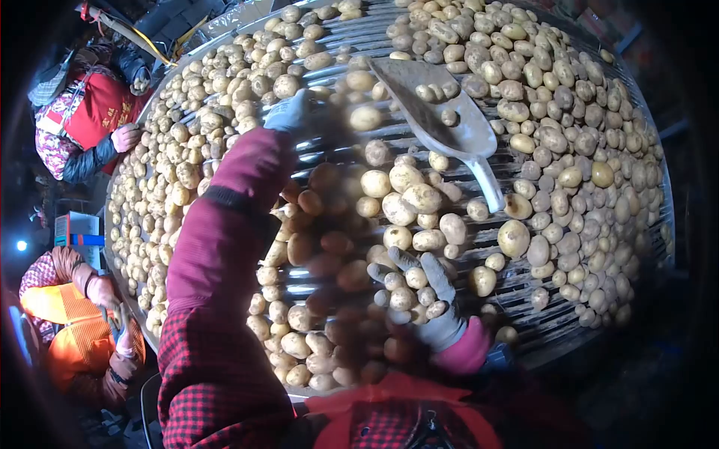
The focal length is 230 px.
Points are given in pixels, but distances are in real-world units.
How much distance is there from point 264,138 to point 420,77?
32.3 cm

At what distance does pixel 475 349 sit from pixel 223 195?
1.222ft

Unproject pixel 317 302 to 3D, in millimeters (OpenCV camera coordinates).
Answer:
(-62, 128, 375)

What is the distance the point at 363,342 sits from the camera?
36.2cm

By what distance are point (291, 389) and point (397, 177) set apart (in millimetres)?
451

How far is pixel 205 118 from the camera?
1.293 feet

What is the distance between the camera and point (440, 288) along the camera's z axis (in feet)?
0.897

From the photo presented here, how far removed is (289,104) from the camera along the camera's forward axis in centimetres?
31.7

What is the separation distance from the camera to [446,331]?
27.4cm

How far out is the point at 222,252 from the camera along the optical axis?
7.93 inches

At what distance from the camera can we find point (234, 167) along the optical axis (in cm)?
24.3

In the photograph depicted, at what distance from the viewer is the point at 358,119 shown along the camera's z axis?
1.220 ft

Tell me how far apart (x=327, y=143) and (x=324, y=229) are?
0.164 meters

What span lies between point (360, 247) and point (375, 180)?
0.371ft

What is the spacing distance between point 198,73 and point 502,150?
848 mm

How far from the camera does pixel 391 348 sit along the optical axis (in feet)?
1.120

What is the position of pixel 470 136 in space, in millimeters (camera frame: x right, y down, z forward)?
(209, -165, 354)

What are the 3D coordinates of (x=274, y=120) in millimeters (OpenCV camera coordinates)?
(-119, -160, 306)
